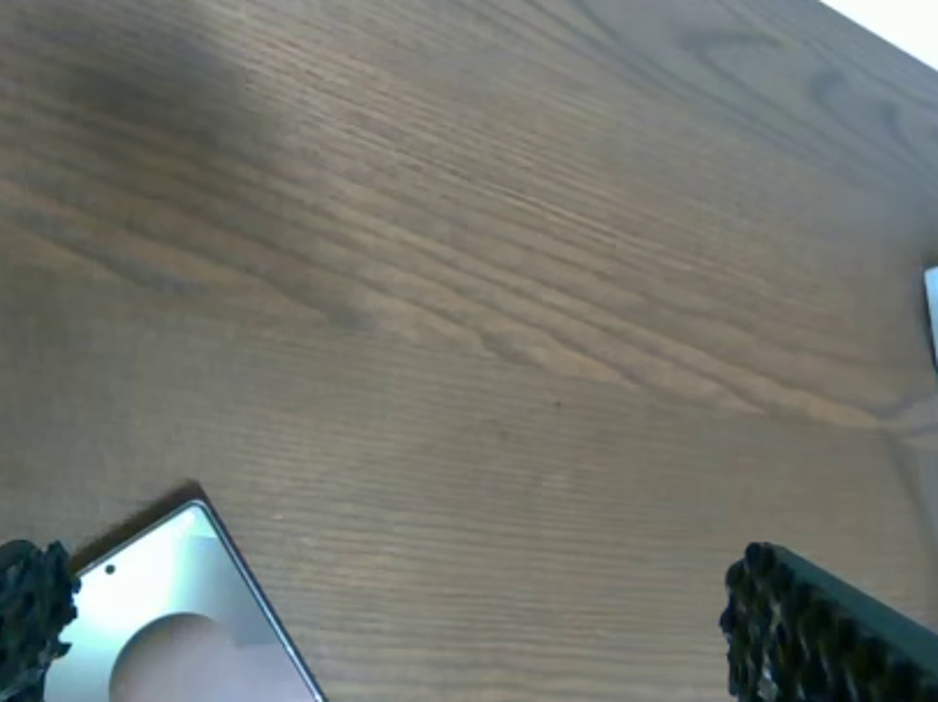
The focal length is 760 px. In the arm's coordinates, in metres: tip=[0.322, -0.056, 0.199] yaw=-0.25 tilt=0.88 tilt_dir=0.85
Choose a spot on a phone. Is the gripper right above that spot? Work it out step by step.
Phone: pixel (198, 656)
Spot straight below the gripper: (121, 561)
Gap right in the picture ≈ 0.032 m
Gap up in the picture ≈ -0.033 m
Picture right, in the arm's axes = (cos(yaw), sin(yaw)) = (cos(-0.25), sin(-0.25)) = (0.969, -0.247)
Picture up, in the arm's axes = (-sin(yaw), cos(yaw)) = (0.247, 0.969)
Move = gap right × picture right + gap up × picture up = 0.032 × (0.969, -0.247) + (-0.033) × (0.247, 0.969) = (0.023, -0.040) m
Goal = tip + move = (0.322, -0.056) + (0.023, -0.040) = (0.345, -0.096) m
Length of the move = √(0.023² + (-0.040)²) = 0.046 m
Lined up (within 0.02 m)? 0.046 ≥ 0.02, so no
